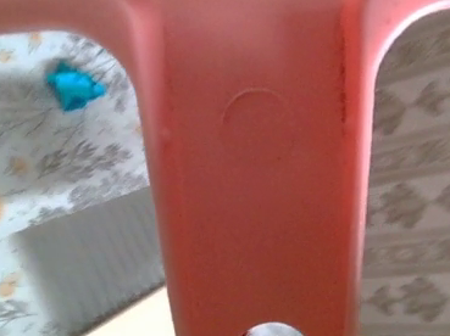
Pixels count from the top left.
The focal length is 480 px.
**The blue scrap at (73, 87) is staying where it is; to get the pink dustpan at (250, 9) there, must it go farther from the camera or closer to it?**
farther

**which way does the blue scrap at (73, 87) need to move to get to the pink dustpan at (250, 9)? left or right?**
right

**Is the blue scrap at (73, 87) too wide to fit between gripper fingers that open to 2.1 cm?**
yes

